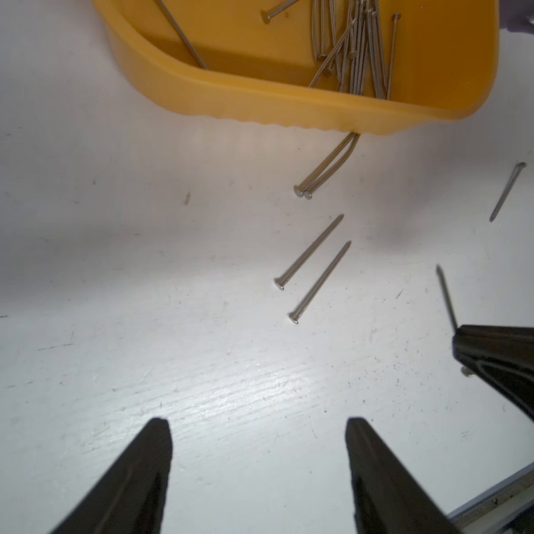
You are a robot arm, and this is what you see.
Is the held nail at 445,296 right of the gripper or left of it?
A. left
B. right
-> B
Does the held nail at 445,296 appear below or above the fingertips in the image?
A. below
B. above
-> B
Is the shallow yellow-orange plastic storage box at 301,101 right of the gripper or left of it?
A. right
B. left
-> A
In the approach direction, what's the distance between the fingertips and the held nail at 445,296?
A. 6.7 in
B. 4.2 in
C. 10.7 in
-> A
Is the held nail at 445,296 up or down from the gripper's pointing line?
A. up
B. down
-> B
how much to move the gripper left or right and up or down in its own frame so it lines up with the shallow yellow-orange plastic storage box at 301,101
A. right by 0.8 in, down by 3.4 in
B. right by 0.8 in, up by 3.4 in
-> B
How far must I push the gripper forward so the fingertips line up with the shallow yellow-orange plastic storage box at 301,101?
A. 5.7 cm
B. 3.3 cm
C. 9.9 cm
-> C
